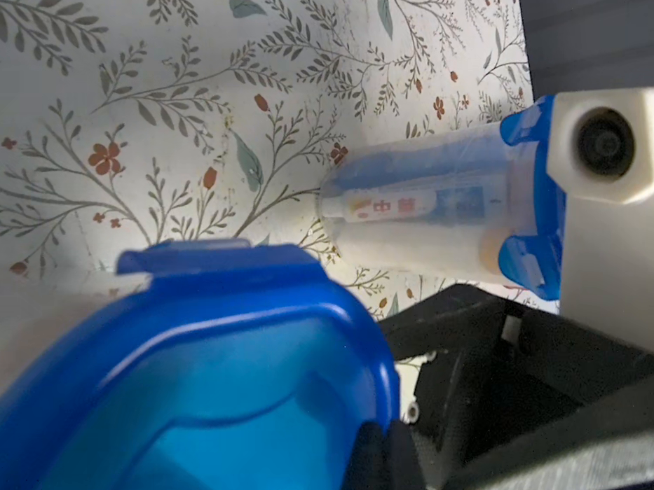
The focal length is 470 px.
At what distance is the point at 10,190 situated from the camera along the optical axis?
183 millimetres

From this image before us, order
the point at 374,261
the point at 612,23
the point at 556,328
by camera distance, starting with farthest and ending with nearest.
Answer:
the point at 612,23
the point at 374,261
the point at 556,328

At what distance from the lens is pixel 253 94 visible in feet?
0.827

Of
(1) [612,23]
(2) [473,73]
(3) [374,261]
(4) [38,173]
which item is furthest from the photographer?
(1) [612,23]

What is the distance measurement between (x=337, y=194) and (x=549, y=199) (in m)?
0.126

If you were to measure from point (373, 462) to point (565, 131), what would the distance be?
0.327 ft

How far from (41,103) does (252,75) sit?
0.327 ft

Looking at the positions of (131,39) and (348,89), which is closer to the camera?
(131,39)

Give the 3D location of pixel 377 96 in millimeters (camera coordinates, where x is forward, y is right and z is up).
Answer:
(323, 37, 100)

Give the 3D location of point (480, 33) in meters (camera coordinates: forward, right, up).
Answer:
(0.426, 0.151, 0.194)

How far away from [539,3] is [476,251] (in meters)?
0.459

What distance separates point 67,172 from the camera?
7.69 inches

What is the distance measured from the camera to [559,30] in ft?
1.713

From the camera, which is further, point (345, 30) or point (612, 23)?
point (612, 23)

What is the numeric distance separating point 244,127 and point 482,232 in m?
0.132

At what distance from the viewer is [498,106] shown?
0.454m

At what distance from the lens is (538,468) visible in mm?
87

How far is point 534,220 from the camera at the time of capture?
0.186m

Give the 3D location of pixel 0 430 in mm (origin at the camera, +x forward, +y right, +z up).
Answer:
(63, -38, -20)

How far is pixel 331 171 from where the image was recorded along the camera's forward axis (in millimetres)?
289

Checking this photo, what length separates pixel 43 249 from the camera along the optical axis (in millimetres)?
192

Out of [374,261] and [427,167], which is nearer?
[427,167]

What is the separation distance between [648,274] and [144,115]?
20.1cm
